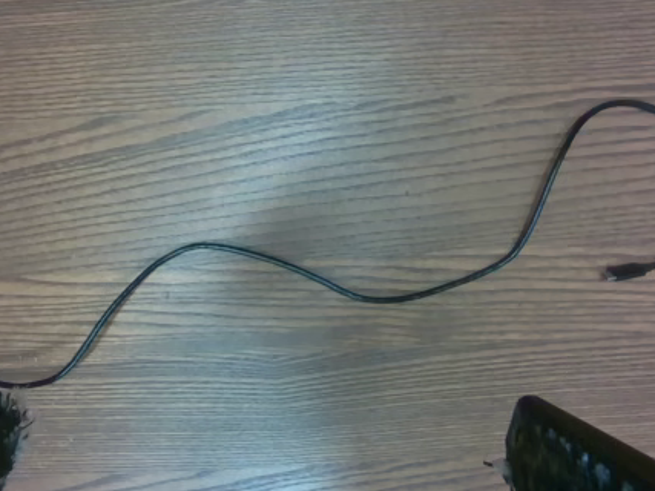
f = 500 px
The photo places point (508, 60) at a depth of 38.9 cm.
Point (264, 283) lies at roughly 38.2 cm from the camera.
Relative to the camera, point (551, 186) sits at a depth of 39.7 cm.
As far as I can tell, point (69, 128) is 35.9 cm from the camera.
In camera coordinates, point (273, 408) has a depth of 38.9 cm.
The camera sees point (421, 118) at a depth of 38.5 cm.
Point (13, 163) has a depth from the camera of 35.6 cm.
